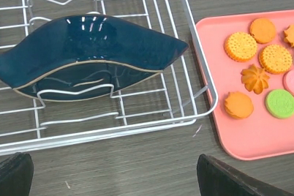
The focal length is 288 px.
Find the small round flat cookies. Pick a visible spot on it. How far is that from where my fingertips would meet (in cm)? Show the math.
Where the fingertips would meet: at (114, 161), depth ~ 14.9 cm
Small round flat cookies: at (281, 58), depth ~ 42.1 cm
Forward = object depth - fingertip depth = 42.1 - 14.9 = 27.2 cm
Right of the fingertips ~ 24.1 cm
Down from the fingertips ~ -11.7 cm
Total distance = sqrt(forward**2 + right**2 + down**2) = sqrt(27.2**2 + 24.1**2 + (-11.7)**2) = 38.2 cm
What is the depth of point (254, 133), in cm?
39.6
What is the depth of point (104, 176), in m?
0.361
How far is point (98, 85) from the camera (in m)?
0.312
